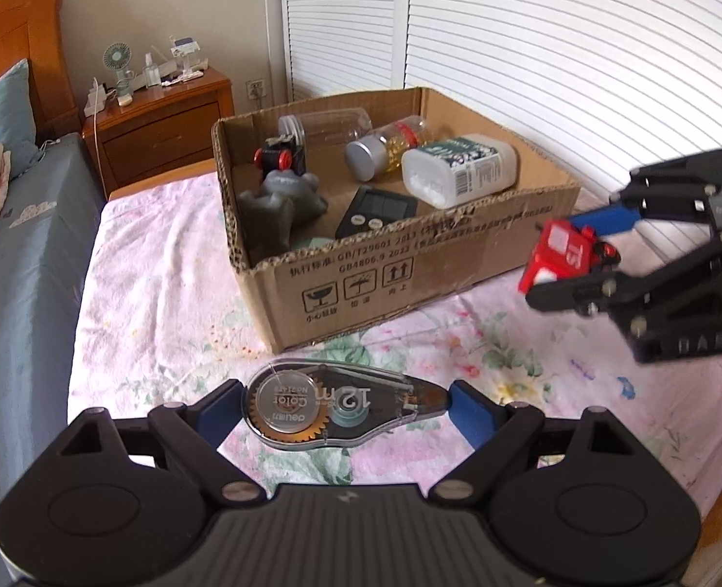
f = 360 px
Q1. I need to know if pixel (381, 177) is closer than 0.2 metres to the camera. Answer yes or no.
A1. No

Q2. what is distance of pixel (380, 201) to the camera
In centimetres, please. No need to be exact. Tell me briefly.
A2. Along the camera's viewing axis, pixel (380, 201) is 29 centimetres out.

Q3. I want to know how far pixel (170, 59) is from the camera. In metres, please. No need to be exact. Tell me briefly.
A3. From the viewpoint of this photo, pixel (170, 59) is 0.96 metres away.

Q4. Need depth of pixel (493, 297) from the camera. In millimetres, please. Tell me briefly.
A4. Pixel (493, 297) sits 259 millimetres from the camera.

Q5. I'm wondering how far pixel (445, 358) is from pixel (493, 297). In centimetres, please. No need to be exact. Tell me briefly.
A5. The Euclidean distance from pixel (493, 297) to pixel (445, 358) measures 7 centimetres.

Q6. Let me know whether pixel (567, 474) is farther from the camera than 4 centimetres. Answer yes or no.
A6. Yes

